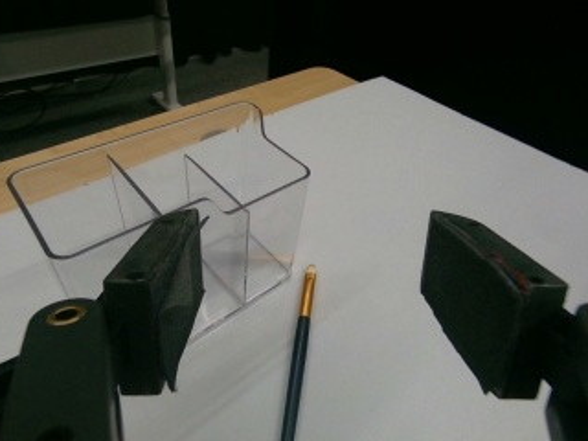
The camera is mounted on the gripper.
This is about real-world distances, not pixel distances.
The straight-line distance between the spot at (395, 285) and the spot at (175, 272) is 0.22 m.
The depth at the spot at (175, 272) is 0.08 m.
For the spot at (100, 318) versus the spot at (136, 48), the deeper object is the spot at (136, 48).
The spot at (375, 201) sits 0.34 m from the camera.
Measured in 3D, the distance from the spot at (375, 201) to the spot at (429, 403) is 0.17 m.
